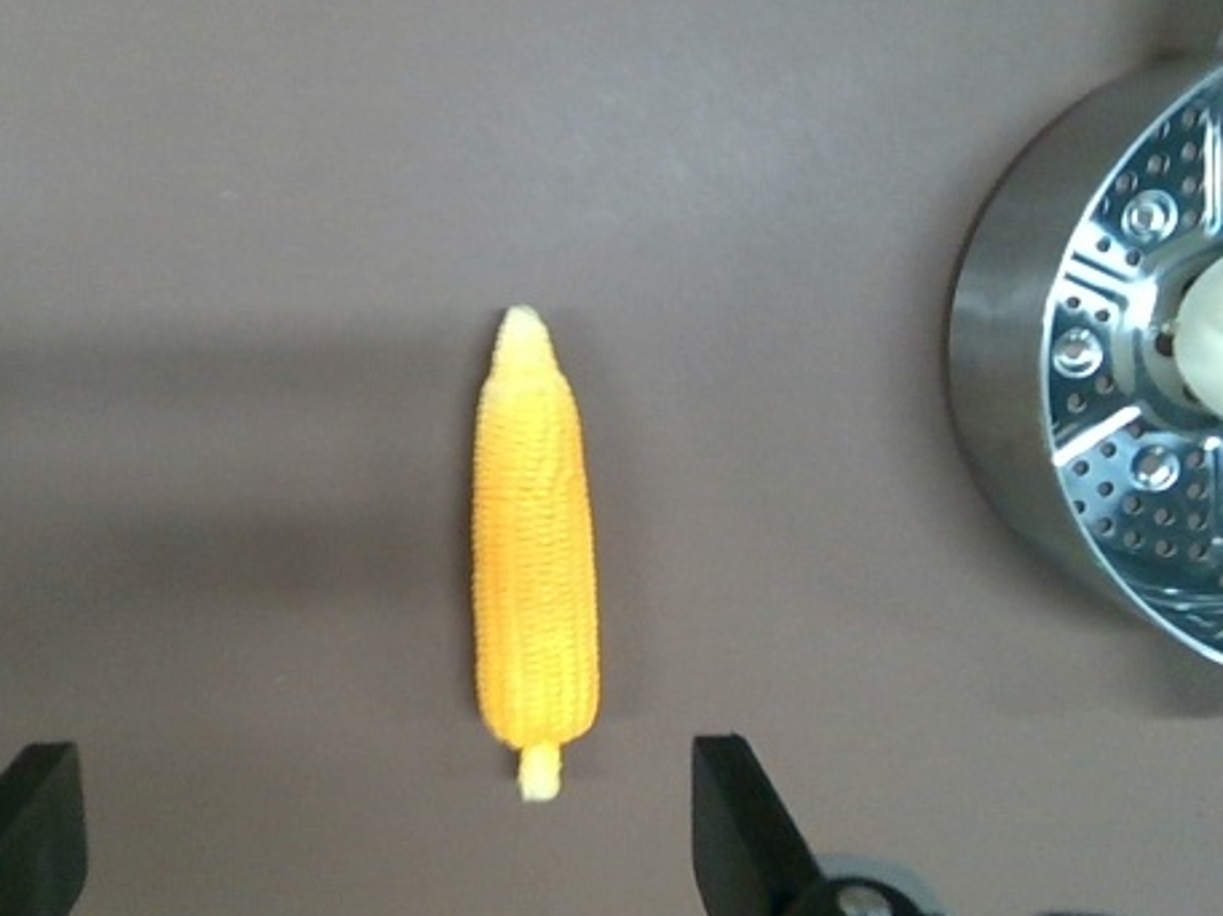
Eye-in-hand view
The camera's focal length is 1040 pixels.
The overall length of the corn seen at (533, 531) works out to 20.7 cm.
The width across the corn seen at (533, 531) works out to 4.8 cm.
